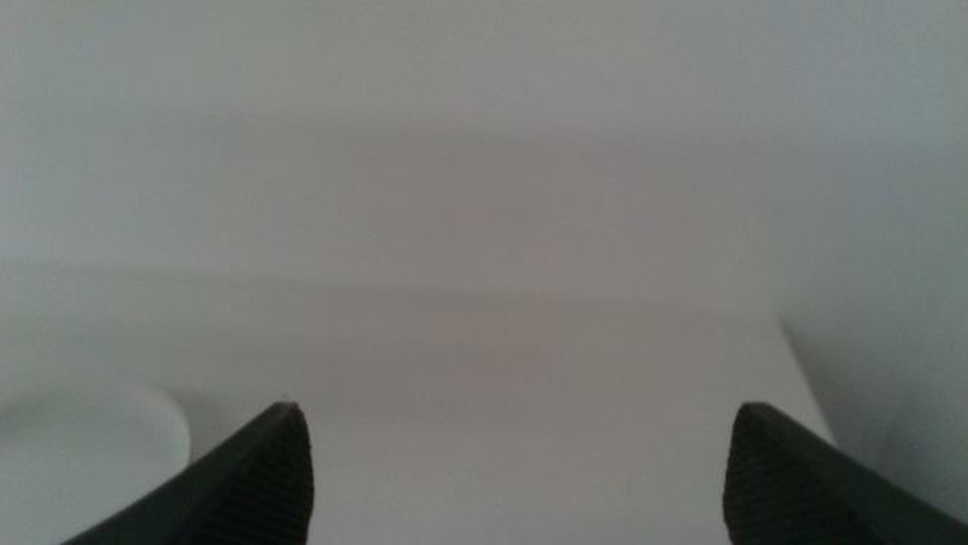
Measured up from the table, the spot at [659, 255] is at 4 cm.
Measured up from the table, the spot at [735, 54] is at 22 cm.
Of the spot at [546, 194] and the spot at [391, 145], the spot at [546, 194] is lower.
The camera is 36 cm above the table.
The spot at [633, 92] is 19 cm above the table.
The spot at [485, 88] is 18 cm above the table.
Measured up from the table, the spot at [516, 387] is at 0 cm.
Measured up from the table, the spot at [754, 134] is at 16 cm.
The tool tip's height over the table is 27 cm.
